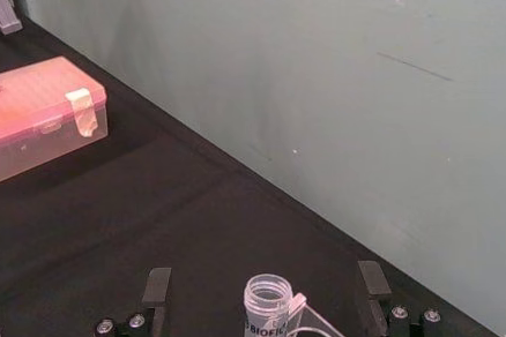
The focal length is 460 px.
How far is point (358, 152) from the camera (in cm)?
77.3
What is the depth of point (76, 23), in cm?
133.7
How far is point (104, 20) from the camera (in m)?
1.21
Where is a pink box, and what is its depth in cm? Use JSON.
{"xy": [24, 117], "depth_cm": 36.5}
